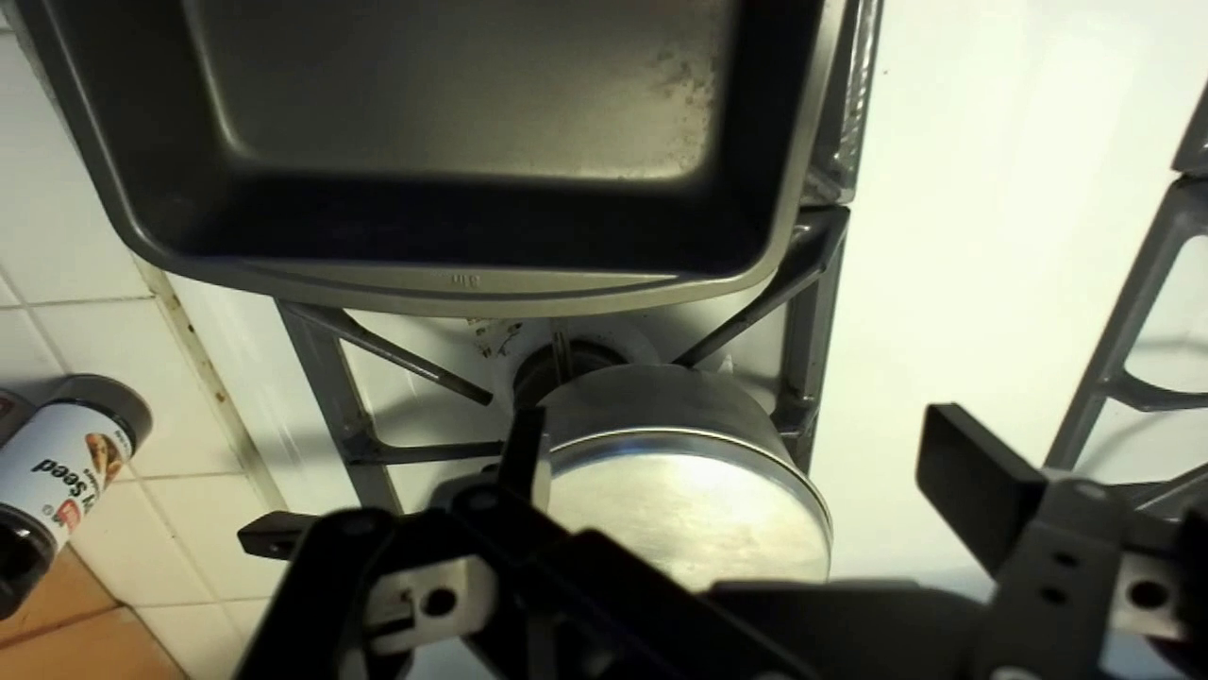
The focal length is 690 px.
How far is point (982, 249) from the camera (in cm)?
32.6
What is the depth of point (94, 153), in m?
0.206
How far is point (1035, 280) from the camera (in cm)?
33.7
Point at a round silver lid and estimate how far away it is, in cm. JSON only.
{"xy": [694, 499], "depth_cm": 27.4}
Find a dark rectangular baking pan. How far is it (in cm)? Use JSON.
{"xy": [450, 157], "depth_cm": 26.3}
